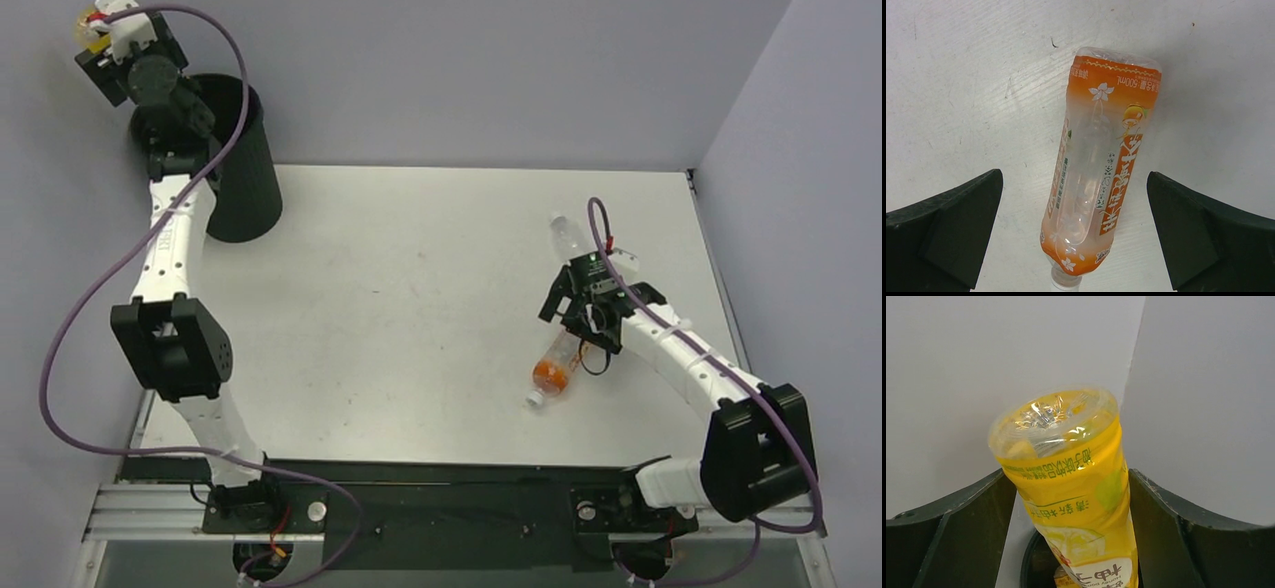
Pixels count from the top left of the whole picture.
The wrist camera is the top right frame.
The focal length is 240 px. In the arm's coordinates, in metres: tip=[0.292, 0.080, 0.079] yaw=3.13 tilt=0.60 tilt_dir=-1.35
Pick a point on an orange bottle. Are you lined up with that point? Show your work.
Orange bottle: at (1099, 170)
Spot straight below the gripper: (1077, 167)
Error right in the picture ~ 0.014 m
Error up in the picture ~ -0.002 m
Picture right, in the arm's axes = (cos(yaw), sin(yaw)) = (cos(3.13), sin(3.13)) = (-1.000, 0.012)
Picture up, in the arm's axes = (-sin(yaw), cos(yaw)) = (-0.012, -1.000)
Move = error right * picture right + error up * picture up = 0.014 * (-1.000, 0.012) + (-0.002) * (-0.012, -1.000) = (-0.014, 0.002) m
New position = tip + move = (0.292, 0.080) + (-0.014, 0.002) = (0.278, 0.082) m
Distance to move = sqrt((-0.014)**2 + 0.002**2) = 0.014 m
Lined up (within 0.02 m)? 0.014 < 0.02, so yes
